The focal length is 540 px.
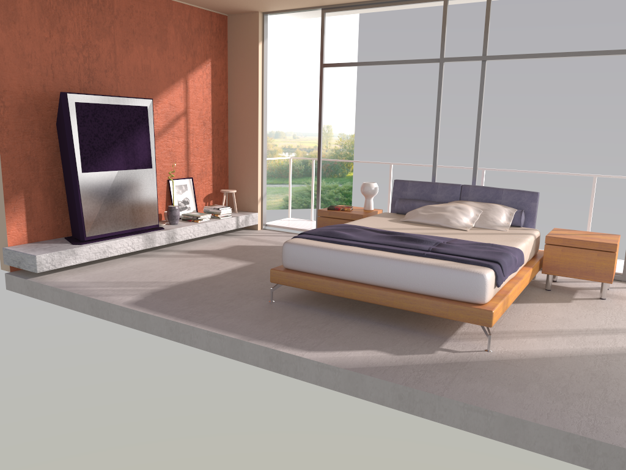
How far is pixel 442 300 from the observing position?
4.07 meters

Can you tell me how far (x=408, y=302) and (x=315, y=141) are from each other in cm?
2237

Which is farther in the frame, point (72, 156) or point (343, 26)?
point (343, 26)

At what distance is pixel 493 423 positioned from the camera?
3099 mm

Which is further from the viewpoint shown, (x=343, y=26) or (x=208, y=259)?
(x=343, y=26)

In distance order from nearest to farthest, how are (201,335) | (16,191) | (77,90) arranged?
(201,335) → (16,191) → (77,90)

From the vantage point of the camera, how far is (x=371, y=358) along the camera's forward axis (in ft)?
12.3

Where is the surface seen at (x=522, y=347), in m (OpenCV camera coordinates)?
(1.56, 0.83, 4.02)

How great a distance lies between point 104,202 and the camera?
6005mm

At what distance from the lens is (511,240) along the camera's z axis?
16.7 feet

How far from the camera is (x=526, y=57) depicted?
19.9ft

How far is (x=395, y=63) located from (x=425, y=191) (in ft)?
5.70

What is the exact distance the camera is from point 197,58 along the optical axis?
7572 millimetres

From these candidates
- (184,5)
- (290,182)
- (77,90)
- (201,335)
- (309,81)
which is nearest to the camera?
(201,335)

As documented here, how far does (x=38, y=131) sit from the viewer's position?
5743mm

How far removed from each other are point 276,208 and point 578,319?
2183 centimetres

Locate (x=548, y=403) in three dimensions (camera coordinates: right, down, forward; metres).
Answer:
(1.38, 0.99, 3.19)

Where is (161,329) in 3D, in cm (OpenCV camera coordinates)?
(-125, 78, 447)

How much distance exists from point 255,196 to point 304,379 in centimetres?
481

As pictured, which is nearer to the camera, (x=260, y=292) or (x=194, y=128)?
(x=260, y=292)

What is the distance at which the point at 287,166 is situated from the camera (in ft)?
84.6

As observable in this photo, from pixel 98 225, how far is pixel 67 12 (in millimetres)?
2319

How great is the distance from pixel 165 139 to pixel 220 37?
6.05 ft
